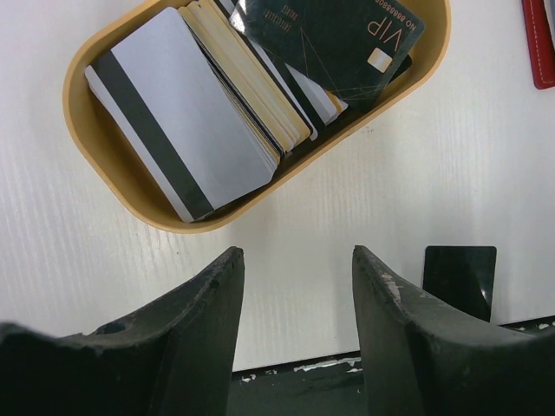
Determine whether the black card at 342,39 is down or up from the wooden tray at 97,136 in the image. up
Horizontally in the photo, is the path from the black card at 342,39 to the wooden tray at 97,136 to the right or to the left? left
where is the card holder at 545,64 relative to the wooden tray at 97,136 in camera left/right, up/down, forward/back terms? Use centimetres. right: 25.9 / up: 5.9 / forward: 6.1
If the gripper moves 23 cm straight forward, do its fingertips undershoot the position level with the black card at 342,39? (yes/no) no
